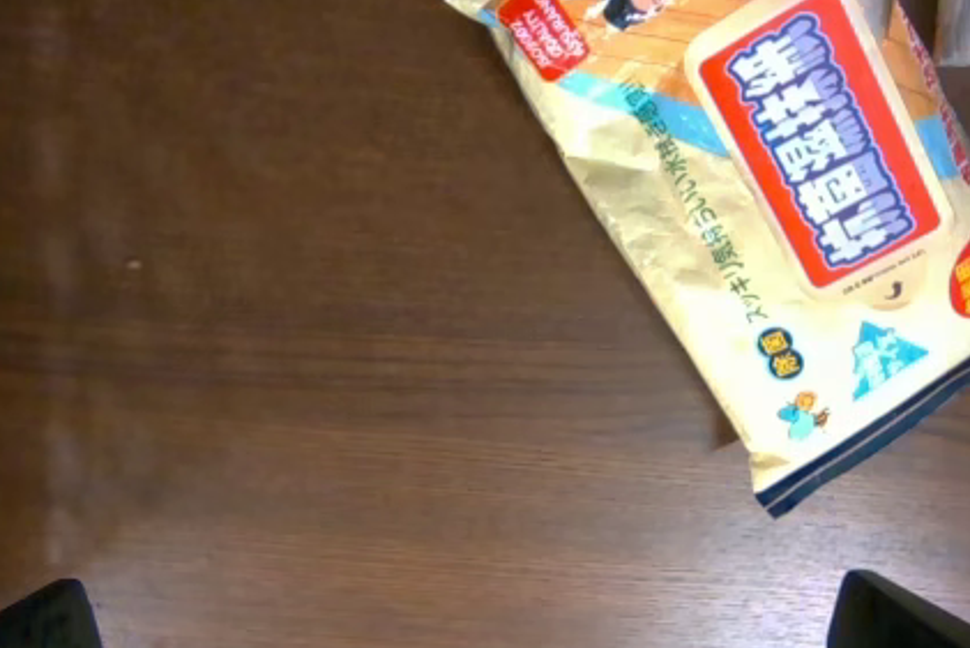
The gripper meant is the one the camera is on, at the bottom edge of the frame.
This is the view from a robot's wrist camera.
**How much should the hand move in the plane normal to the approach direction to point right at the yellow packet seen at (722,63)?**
7.9 centimeters to the right; 5.1 centimeters up

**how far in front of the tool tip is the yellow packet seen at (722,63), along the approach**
about 17.8 centimeters

